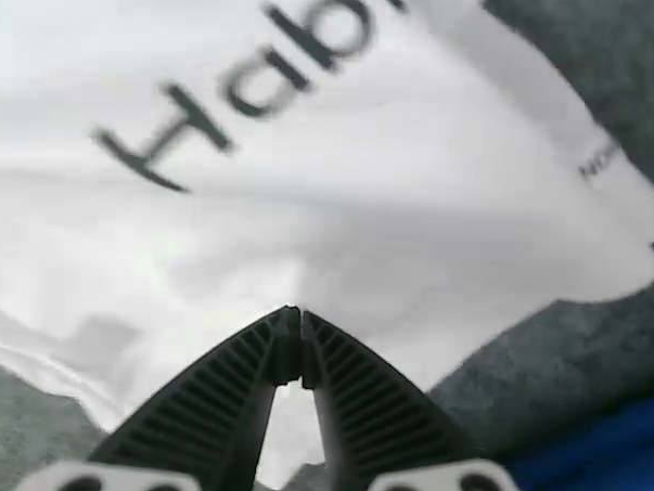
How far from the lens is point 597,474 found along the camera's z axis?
0.473ft

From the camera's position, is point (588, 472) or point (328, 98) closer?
point (328, 98)

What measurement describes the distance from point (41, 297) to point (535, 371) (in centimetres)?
16.2

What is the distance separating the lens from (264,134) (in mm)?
131

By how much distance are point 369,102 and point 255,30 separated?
33mm

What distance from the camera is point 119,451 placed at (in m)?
0.08

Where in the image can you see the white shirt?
(433, 221)

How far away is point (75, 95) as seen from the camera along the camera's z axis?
130 mm

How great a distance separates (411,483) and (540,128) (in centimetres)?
9.1

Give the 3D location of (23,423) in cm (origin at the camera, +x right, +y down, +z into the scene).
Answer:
(-11.7, 6.8, 19.0)

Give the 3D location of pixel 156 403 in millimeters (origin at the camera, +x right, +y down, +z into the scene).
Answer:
(-32, 30, 92)

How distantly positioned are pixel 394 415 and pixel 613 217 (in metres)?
0.08

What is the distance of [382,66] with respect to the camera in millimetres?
120

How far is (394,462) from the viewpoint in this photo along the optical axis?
80mm

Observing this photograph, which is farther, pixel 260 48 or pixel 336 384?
pixel 260 48

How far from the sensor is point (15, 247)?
0.15m

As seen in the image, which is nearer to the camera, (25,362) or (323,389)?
(323,389)

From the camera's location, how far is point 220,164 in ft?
0.44
